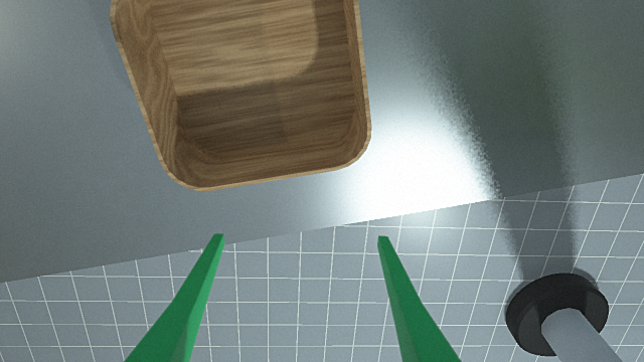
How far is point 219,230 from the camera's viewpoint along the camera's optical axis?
1.119 feet

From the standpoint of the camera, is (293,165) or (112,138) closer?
(293,165)

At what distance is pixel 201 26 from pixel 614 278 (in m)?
0.425

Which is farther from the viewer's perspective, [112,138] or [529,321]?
[529,321]

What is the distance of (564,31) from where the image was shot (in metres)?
0.284

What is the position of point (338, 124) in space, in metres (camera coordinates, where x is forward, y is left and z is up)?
(0.302, -0.012, 0.042)

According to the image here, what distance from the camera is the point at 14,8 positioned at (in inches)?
10.26

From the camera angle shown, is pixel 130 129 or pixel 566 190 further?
pixel 566 190

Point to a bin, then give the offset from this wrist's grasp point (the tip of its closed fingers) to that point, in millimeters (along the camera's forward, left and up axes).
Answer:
[247, 86], offset (113, 44, 92)

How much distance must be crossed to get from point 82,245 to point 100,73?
150 millimetres

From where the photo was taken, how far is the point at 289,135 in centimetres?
30.4

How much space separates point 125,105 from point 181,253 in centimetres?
13.3

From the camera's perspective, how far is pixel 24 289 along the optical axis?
0.357 m

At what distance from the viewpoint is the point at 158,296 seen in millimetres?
368

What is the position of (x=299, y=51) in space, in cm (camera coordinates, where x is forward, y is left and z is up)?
(27.8, 1.6, 8.9)

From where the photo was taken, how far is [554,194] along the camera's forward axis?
13.49 inches

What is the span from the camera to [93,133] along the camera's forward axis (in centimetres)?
29.9

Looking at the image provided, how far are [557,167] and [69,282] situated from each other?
1.400 ft
